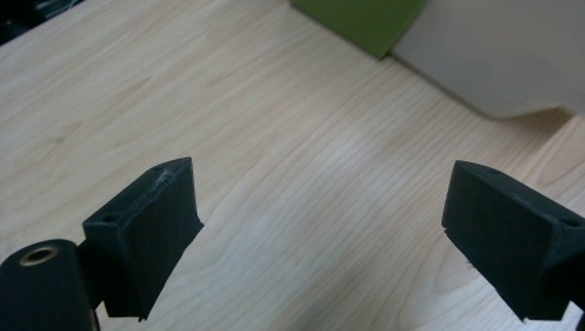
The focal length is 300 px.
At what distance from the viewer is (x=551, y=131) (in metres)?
0.186

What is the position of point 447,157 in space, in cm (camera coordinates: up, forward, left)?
(0.5, 19.0, -9.9)

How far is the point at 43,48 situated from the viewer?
0.330 meters

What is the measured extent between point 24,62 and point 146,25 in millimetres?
142

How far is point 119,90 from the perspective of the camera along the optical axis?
0.274m

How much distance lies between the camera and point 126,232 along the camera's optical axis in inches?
2.52

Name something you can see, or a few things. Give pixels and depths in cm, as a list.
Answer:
- white box wall [497, 47]: 16.1 cm
- green lid [359, 21]: 22.5 cm

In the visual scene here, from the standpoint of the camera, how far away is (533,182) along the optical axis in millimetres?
173

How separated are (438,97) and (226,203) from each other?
0.543ft

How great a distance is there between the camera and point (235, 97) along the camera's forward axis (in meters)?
0.245

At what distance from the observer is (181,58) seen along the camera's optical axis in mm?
281

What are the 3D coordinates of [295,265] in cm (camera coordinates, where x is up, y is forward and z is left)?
(-5.8, 17.3, -0.2)

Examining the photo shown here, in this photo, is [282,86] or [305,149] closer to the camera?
[305,149]

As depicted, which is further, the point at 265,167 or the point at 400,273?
the point at 265,167

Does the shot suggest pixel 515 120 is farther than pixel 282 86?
No

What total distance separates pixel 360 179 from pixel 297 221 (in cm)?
4.8

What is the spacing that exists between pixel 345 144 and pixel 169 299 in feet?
0.484

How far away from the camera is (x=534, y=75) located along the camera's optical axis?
6.05 inches
